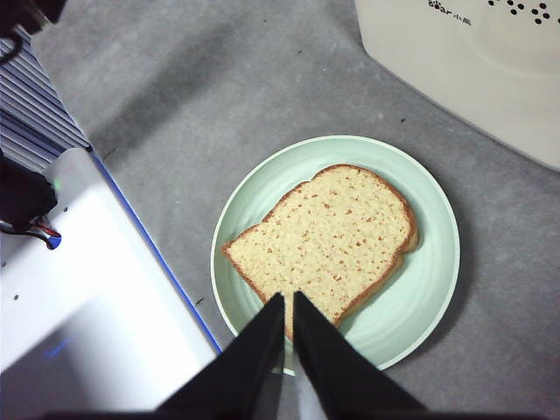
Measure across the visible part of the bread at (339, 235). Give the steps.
True size ≈ 14.0 cm
Endpoints: (262, 300), (395, 190)
Size in pixels = √((395 - 262)² + (300 - 190)²) = 173 px
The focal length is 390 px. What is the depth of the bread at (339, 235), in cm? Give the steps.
Depth = focal length · true size / size in pixels = 390 · 14.0 / 173 = 31.6 cm
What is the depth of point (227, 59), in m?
0.46
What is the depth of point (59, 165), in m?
0.48
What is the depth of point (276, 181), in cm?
36.4
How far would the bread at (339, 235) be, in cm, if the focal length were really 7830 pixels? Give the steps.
Depth = focal length · true size / size in pixels = 7830 · 14.0 / 173 = 633.6 cm
